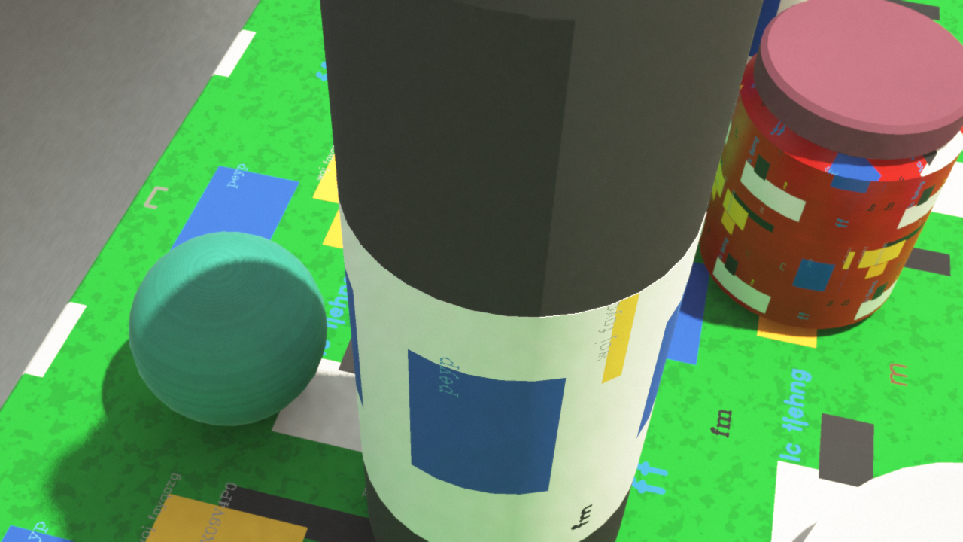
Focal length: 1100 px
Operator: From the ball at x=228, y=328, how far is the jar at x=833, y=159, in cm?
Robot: ~20.5 centimeters
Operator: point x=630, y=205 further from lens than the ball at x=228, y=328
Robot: no
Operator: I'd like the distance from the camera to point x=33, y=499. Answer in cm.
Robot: ~37.3 centimeters
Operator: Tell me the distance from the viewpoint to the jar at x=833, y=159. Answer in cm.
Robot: ~36.5 centimeters
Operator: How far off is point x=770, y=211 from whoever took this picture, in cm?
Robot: ~39.1 centimeters
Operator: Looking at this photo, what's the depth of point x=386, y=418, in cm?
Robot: ~29.0 centimeters
